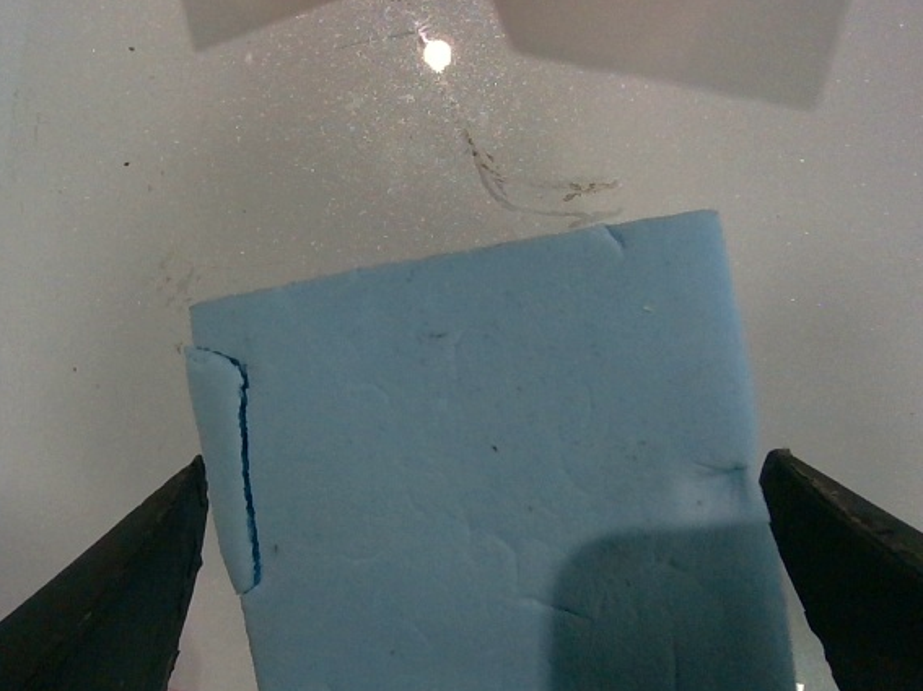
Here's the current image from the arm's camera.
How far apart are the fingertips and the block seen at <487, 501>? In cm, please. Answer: Approx. 2.6 cm
